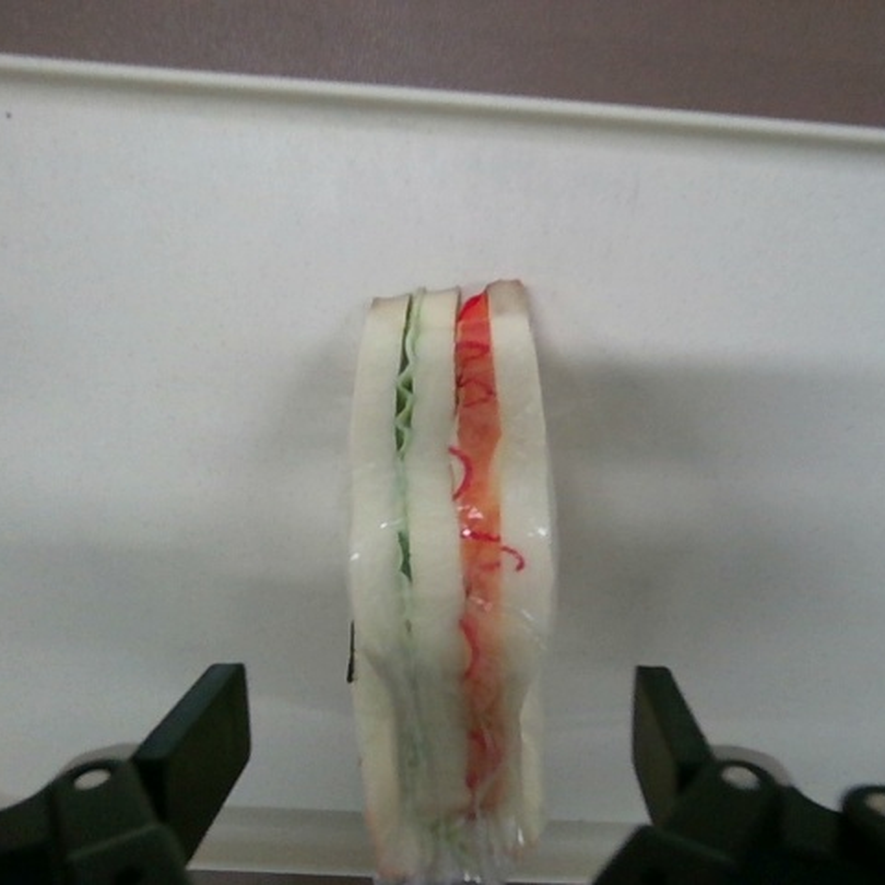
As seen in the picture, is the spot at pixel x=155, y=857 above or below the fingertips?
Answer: below
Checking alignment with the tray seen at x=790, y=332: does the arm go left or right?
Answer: right
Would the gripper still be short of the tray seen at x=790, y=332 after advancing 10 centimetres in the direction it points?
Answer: nope
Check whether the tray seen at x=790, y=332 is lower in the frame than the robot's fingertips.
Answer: nope
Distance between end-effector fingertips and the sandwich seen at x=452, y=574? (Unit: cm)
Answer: 3.1 centimetres
